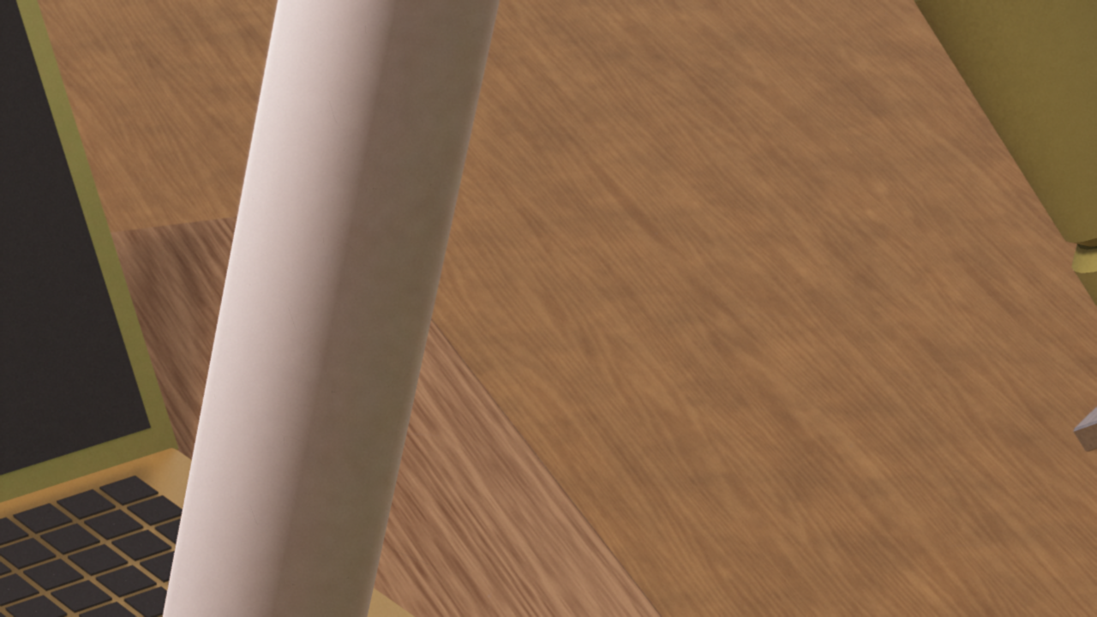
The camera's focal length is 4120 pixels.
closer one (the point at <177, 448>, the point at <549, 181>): point at <177, 448>
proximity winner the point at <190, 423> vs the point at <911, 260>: point at <190, 423>
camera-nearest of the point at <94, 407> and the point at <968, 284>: point at <94, 407>
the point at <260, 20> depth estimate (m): 3.87
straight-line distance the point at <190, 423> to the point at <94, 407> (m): 0.07
